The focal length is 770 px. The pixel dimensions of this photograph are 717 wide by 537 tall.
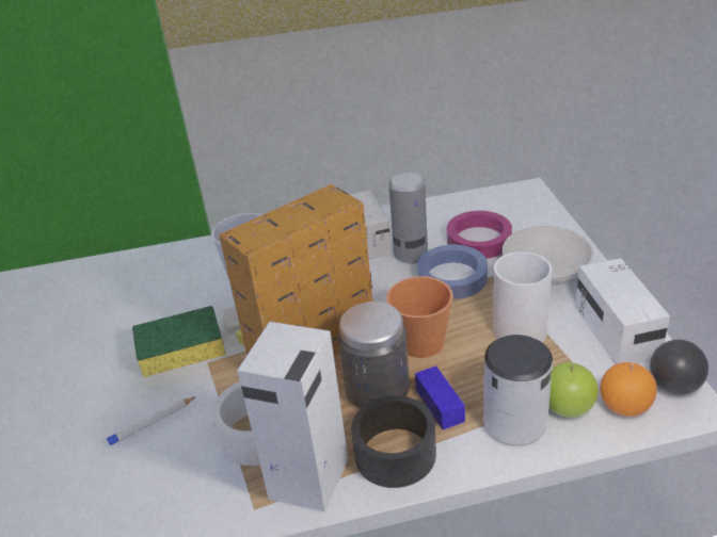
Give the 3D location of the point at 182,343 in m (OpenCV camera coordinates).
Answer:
(-0.227, 0.098, 1.018)

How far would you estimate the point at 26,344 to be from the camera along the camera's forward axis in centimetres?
110.1

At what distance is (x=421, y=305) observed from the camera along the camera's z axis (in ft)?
3.389

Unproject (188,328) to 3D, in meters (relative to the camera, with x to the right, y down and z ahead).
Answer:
(-0.226, 0.080, 1.041)

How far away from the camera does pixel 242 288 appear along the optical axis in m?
0.914

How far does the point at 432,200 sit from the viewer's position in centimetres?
132.1

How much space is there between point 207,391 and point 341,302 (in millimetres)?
205

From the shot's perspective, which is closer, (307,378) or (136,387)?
(307,378)

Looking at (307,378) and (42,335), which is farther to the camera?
(42,335)

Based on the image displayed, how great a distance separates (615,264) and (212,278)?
591mm

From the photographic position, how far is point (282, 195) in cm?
281.1

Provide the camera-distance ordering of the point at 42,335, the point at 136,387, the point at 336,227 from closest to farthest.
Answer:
the point at 336,227 < the point at 136,387 < the point at 42,335

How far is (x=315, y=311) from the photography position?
96.3 centimetres

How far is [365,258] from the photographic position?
978mm

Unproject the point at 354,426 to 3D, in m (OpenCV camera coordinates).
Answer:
(-0.004, 0.175, 0.856)

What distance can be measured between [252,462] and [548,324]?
1.421 ft

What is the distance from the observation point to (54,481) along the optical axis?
897mm

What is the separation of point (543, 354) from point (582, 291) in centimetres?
22.5

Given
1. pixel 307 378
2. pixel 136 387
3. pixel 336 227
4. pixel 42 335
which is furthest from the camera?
pixel 42 335

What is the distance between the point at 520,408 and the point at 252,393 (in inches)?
11.51

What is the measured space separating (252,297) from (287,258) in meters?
0.062

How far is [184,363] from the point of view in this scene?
1.030 metres
